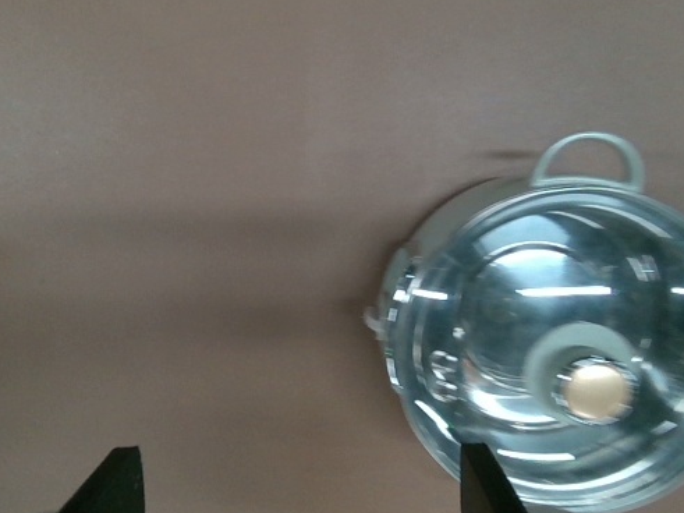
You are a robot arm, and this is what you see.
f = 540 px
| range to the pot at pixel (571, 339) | 34.5 centimeters |
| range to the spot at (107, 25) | 49.3 centimeters |
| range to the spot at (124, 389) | 55.5 centimeters |
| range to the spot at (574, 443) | 43.8 centimeters |
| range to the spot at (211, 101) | 49.7 centimeters |
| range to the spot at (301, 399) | 54.0 centimeters |
